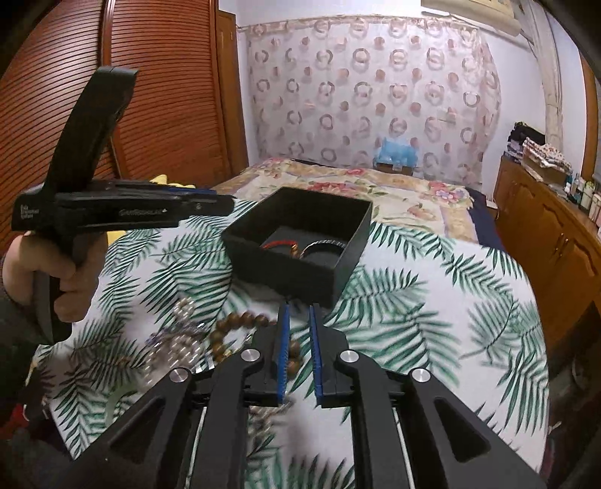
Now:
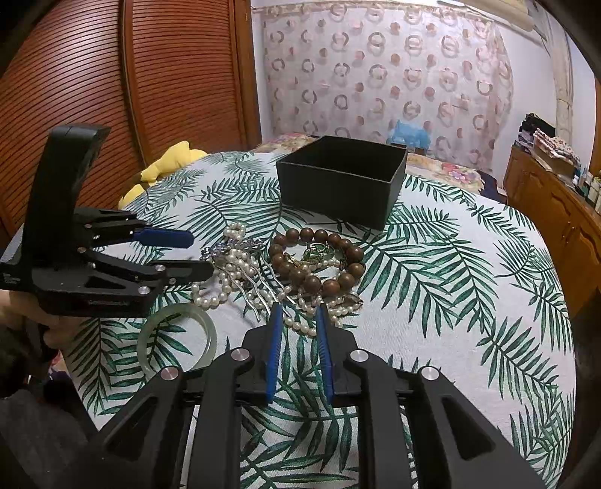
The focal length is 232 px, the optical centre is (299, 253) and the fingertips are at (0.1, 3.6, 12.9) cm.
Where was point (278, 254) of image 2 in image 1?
[217, 343]
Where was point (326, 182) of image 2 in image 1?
[267, 261]
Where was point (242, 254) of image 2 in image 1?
[186, 339]
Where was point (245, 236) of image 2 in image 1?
[192, 314]
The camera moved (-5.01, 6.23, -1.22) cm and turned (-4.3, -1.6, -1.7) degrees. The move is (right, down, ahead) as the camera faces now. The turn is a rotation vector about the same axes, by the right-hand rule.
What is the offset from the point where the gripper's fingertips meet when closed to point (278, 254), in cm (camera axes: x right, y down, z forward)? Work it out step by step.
Match in image 1: (217, 343)
Lens distortion: too large to triangulate
Depth ≈ 19.9 cm
Right of the camera = (x - centre x) · depth / focal length = (278 - 299) · 19.9 / 232 = -1.8 cm
Down from the camera = (y - centre y) · depth / focal length = (254 - 253) · 19.9 / 232 = 0.1 cm
Offset = (right, down, depth) - fingertips = (-1.8, 0.1, 19.9) - (0.1, 3.6, 12.9) = (-1.9, -3.5, 7.0) cm
Between the fingers? no
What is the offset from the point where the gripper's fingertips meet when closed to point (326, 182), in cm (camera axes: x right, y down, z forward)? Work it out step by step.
Match in image 1: (267, 261)
Lens distortion: small
Corrected for the turn = (267, 261) rotated by (4.3, 1.6, 1.7) degrees = (274, 243)
Shift in y = 243 - 182 = 61 px
Pixels from centre = 243 - 253 = -10 px
Depth = (focal length · move down - pixels from centre · move ahead) / shift = (232 · 6.23 - (-10) · (-1.22)) / 61 = (1445.36 - 12.2) / 61 = 1433.16 / 61 = 23.5 cm
Right of the camera ≈ 2.8 cm
Down from the camera ≈ -7.6 cm
Offset = (right, down, depth) - fingertips = (2.8, -7.6, 23.5) - (0.1, 3.6, 12.9) = (2.7, -11.2, 10.6) cm
Between the fingers? no
